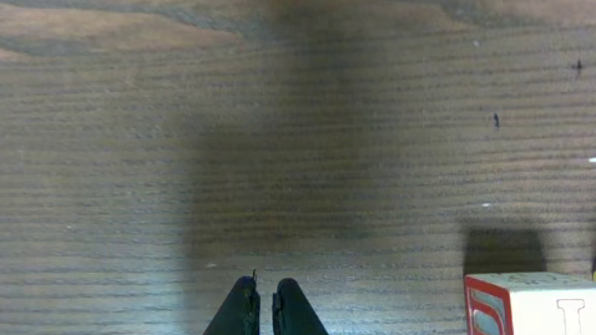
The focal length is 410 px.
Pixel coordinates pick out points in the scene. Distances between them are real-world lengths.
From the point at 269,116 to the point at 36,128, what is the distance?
88mm

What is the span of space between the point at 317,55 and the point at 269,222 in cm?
6.5

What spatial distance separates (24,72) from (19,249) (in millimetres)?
67

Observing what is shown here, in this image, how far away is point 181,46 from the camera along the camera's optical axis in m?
0.151

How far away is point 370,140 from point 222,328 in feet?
0.325

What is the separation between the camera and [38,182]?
143 mm

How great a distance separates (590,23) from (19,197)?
0.739 ft

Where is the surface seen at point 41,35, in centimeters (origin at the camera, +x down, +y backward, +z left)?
(-5.2, -14.8, 10.0)

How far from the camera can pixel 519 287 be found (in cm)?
12.3

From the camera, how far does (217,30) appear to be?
0.499 feet

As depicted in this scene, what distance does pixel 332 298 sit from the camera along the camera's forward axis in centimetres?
14.5

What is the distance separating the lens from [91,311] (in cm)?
14.0

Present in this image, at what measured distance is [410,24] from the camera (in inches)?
6.17

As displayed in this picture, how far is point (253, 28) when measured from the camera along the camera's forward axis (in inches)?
6.03

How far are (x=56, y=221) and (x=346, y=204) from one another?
0.348ft

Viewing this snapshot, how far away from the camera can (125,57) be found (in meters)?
0.149

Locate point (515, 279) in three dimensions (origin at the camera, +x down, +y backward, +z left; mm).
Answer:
(36, -135, -69)

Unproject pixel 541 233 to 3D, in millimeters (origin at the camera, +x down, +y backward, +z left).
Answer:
(24, -151, -87)
